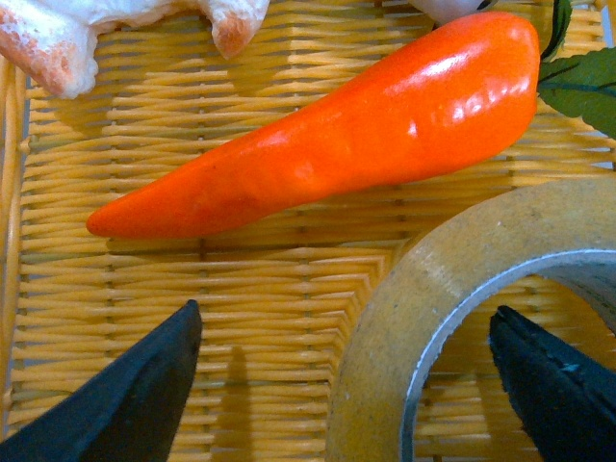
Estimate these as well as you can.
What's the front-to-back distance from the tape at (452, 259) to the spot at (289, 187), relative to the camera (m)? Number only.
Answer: 0.033
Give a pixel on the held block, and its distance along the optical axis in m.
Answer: no held block visible
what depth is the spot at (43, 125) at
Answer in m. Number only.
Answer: 0.145
